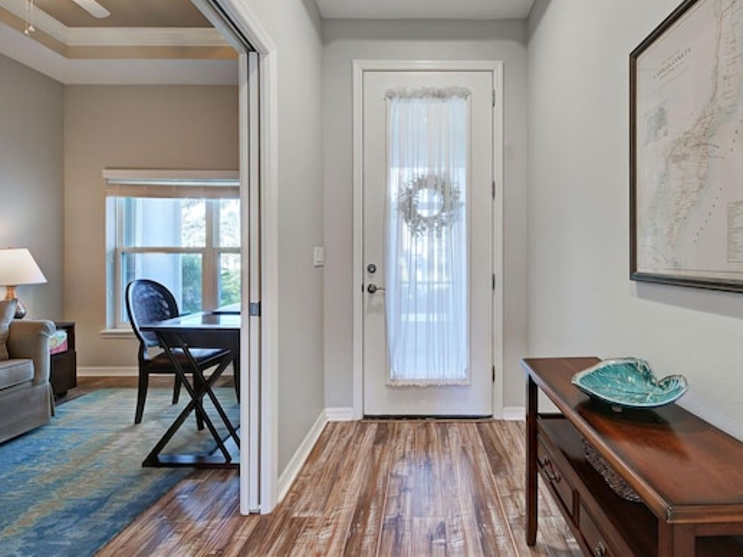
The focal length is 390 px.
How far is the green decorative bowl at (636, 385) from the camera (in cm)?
110.2
